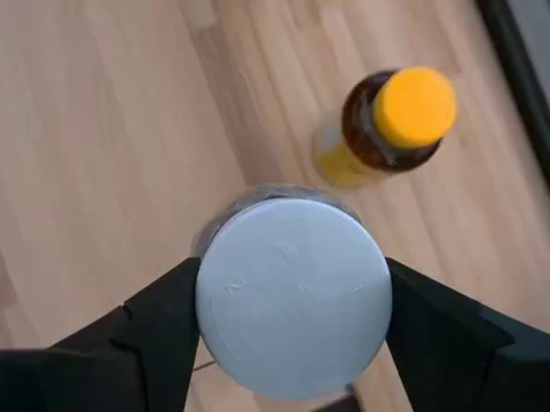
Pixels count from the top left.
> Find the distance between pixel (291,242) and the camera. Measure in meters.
0.088 m, roughly.
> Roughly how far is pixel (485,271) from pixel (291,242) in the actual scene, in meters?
Somewhere around 0.346 m.
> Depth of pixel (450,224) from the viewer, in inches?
Maybe 14.4 in.
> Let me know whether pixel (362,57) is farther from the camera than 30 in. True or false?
false
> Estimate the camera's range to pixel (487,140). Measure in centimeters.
Roughly 37.5 cm.
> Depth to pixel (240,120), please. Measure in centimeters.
It's 34.6 cm away.
